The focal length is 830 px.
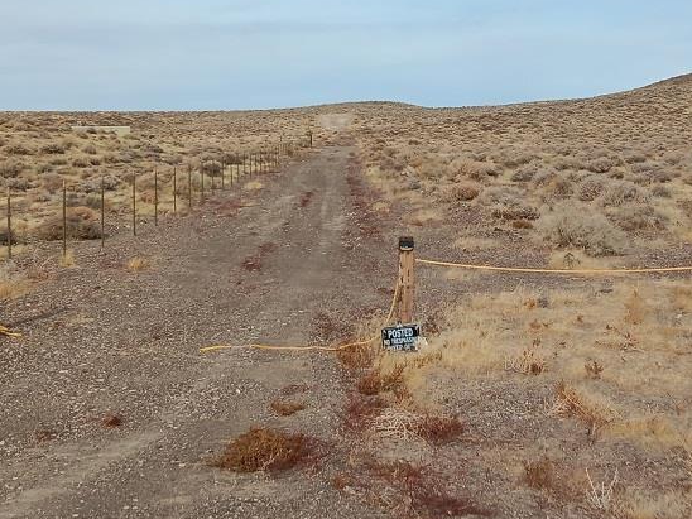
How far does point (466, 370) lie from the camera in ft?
32.5

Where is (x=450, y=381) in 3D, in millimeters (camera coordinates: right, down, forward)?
(1208, 1379, 9590)

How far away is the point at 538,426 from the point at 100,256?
11.9 m

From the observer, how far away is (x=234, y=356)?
431 inches

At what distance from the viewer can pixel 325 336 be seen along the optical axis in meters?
11.9

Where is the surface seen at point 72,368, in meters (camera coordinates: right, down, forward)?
(-3.28, 1.28, 10.52)

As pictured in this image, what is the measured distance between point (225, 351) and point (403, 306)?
2407mm

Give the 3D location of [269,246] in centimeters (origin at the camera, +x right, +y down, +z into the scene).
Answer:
(-173, -33, 1952)

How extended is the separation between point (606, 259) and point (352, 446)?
10.7 meters

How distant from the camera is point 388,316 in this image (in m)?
12.8

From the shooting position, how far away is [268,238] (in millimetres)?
20833

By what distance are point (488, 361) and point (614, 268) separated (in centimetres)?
707

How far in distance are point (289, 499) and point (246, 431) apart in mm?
1616

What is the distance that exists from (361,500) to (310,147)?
52.6m

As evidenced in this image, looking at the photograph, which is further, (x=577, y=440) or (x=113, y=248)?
(x=113, y=248)

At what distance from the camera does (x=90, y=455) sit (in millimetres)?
7846

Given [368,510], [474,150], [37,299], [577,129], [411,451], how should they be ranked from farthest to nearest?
[577,129] > [474,150] > [37,299] > [411,451] > [368,510]

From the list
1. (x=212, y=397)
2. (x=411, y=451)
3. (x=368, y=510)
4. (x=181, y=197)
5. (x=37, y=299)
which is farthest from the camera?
(x=181, y=197)

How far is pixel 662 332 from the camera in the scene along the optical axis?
11462 millimetres

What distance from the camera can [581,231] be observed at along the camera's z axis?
18030 mm

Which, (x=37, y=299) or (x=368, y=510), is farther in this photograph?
(x=37, y=299)

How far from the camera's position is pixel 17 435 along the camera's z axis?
330 inches
